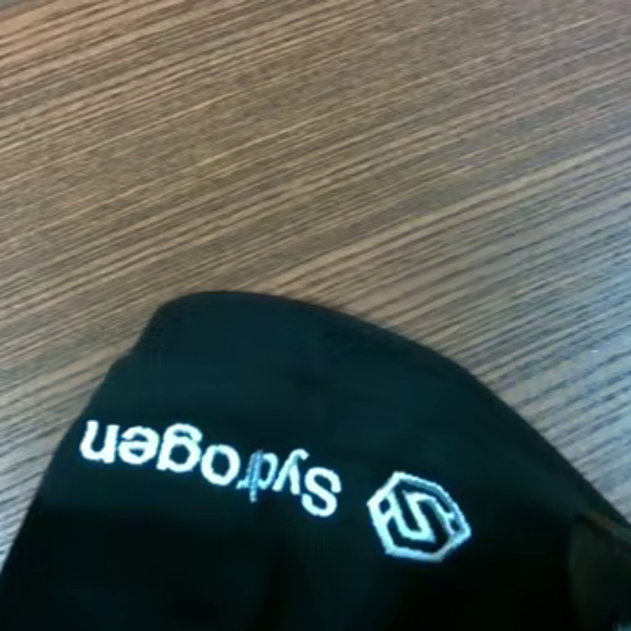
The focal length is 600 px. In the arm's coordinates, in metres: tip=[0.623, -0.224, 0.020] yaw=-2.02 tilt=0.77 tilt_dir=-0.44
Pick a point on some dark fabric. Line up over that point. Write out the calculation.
Dark fabric: at (164, 569)
Where the gripper would land: (276, 541)
Error right in the image ~ -0.019 m
Error up in the image ~ -0.005 m
Image right, in the arm's axes = (cos(yaw), sin(yaw)) = (cos(-2.02), sin(-2.02)) = (-0.434, -0.901)
Image up, in the arm's axes = (-sin(yaw), cos(yaw)) = (0.901, -0.434)
Move = error right * image right + error up * image up = -0.019 * (-0.434, -0.901) + (-0.005) * (0.901, -0.434) = (0.004, 0.019) m
Goal = tip + move = (0.623, -0.224) + (0.004, 0.019) = (0.627, -0.205) m
Distance to move = sqrt(0.004**2 + 0.019**2) = 0.019 m
Lined up before moving (within 0.02 m)? 0.019 < 0.02, so yes
